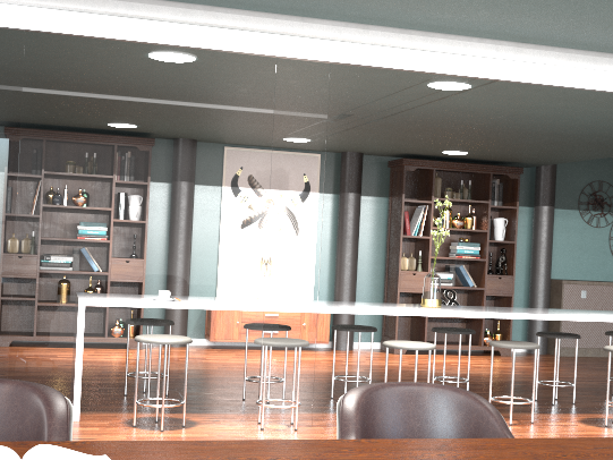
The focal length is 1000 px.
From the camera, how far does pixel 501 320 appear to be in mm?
10639

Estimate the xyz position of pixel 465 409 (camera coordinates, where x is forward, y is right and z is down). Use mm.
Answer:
(2381, 379, 429)

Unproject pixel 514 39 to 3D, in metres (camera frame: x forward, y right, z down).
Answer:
(4.41, 0.92, -0.84)

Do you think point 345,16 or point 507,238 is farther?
point 507,238

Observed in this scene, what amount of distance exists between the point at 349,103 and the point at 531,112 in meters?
1.22

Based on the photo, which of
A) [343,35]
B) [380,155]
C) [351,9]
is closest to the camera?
[351,9]

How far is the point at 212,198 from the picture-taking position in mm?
4261

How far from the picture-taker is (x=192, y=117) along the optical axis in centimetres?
424

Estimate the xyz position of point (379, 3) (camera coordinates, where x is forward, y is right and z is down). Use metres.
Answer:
(3.92, 0.28, -0.88)

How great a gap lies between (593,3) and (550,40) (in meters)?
0.68

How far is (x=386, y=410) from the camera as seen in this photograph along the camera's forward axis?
2372 millimetres

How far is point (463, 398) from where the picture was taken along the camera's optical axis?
2.39 m

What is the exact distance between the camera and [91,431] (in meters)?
4.14

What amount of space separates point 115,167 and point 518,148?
562 centimetres

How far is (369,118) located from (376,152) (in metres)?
2.71

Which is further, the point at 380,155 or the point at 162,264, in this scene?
the point at 380,155

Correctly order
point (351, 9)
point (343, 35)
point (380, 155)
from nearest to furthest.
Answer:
point (351, 9), point (343, 35), point (380, 155)

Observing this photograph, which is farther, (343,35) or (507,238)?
(507,238)

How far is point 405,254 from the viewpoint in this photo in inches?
417

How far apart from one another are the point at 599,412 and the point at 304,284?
3.45m

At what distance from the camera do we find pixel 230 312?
4.28 metres

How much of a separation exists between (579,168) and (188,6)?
7.88 metres

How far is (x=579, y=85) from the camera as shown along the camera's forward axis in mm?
4668
